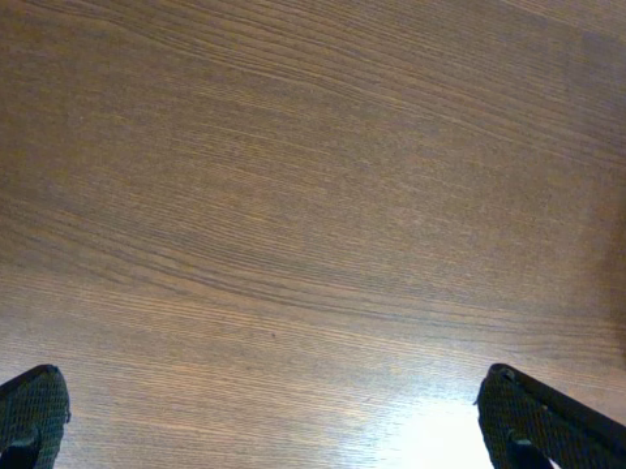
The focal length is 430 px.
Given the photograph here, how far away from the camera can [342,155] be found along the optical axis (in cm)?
32.3

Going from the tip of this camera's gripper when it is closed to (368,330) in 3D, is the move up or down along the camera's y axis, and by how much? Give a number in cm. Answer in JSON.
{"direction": "down", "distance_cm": 4.2}

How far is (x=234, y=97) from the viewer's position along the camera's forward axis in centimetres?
30.0

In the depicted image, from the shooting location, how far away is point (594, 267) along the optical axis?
388 millimetres

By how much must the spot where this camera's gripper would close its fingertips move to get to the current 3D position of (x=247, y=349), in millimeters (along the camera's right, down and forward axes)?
(-41, 53, 222)

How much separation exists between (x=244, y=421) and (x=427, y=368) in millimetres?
153

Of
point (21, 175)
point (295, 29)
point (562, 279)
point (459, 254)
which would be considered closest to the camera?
point (21, 175)

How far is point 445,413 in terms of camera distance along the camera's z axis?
36.2 centimetres

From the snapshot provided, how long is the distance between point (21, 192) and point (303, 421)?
26.5 centimetres

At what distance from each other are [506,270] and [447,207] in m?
0.076

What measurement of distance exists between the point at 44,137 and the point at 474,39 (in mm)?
328

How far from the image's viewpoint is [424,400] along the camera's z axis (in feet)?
1.170

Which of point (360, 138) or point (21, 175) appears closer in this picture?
point (21, 175)

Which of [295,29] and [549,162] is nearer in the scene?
[295,29]

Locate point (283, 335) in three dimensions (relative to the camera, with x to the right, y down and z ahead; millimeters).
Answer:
(-23, 77, 322)

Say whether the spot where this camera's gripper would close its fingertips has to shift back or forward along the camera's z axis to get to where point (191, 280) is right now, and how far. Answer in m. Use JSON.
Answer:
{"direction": "forward", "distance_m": 0.207}

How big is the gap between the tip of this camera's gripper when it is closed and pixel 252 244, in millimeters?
221

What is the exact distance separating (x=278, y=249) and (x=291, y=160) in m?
0.066

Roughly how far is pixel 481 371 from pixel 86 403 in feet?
1.030

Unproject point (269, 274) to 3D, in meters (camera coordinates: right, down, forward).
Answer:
(-0.033, 0.030, 0.316)

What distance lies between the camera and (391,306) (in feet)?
1.125

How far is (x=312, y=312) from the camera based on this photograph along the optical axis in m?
0.327

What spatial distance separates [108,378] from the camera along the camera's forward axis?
29.3 centimetres

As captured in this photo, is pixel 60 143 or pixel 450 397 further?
pixel 450 397

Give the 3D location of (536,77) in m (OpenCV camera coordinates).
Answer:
(0.182, -0.129, 0.360)

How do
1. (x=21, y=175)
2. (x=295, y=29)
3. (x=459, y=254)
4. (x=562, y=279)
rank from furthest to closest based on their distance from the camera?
(x=562, y=279) > (x=459, y=254) > (x=295, y=29) > (x=21, y=175)

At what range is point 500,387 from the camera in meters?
0.091
